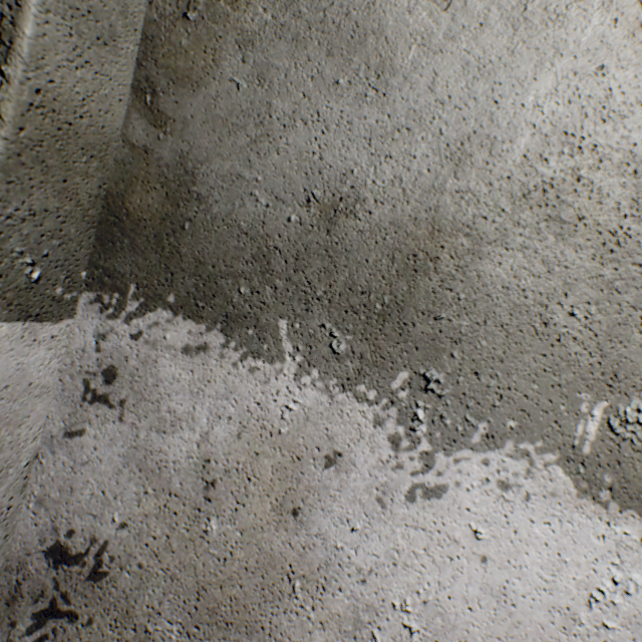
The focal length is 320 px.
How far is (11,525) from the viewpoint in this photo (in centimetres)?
66

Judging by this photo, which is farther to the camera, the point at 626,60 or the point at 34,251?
the point at 626,60

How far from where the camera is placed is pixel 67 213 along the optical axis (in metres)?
0.62

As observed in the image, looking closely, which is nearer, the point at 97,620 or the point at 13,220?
the point at 13,220

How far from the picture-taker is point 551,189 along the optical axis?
64 centimetres

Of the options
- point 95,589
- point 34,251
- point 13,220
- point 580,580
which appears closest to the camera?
point 13,220

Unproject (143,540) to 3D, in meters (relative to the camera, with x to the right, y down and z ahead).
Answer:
(-0.37, 0.45, 0.66)

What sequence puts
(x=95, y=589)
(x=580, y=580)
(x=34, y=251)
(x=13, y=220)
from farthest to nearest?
(x=95, y=589)
(x=580, y=580)
(x=34, y=251)
(x=13, y=220)

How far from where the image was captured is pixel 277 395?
665 mm

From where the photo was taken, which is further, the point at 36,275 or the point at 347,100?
the point at 347,100

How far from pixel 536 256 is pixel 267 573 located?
0.84 m

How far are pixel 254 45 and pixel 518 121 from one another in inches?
22.2

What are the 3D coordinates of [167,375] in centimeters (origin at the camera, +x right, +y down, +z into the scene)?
(-33, 12, 68)

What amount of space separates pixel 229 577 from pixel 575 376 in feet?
2.63

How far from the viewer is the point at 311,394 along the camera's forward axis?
2.17 feet

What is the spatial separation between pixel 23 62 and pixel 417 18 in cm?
70

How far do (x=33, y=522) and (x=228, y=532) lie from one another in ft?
1.36

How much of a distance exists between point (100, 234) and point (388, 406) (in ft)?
2.35

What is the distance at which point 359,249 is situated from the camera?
665 mm

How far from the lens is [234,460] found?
2.17 feet

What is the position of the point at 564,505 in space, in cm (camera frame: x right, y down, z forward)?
(48, 36, 63)

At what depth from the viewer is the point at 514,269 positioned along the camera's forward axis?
2.12 ft

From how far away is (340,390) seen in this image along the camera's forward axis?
0.66 metres
